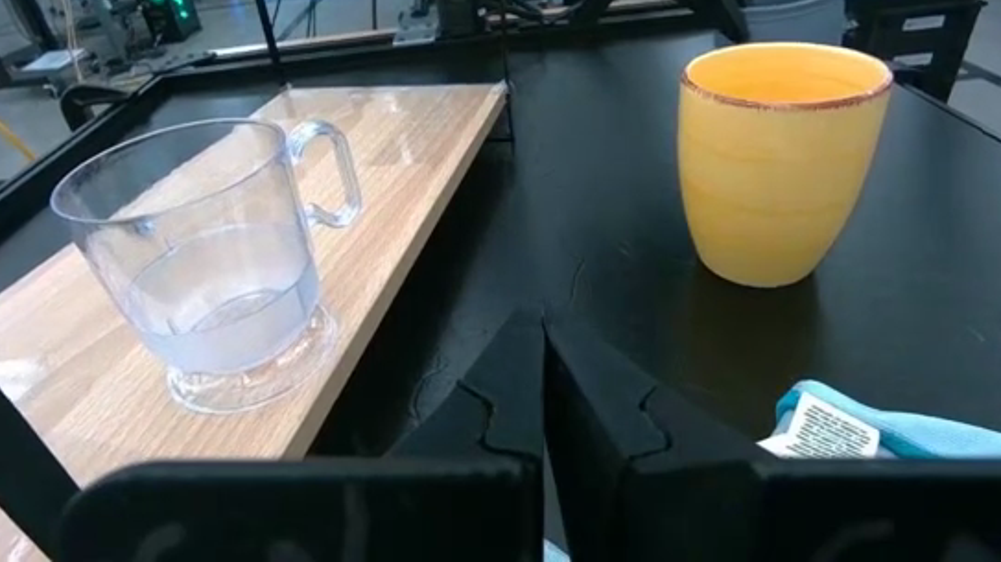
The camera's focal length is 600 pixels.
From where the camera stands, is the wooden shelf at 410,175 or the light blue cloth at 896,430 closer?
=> The light blue cloth is the nearer one.
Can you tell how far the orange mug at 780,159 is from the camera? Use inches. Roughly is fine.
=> 10 in, roughly.
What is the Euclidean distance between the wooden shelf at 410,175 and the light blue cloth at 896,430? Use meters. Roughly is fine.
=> Approximately 0.27 m.
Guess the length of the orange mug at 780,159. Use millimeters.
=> 125 mm or so.
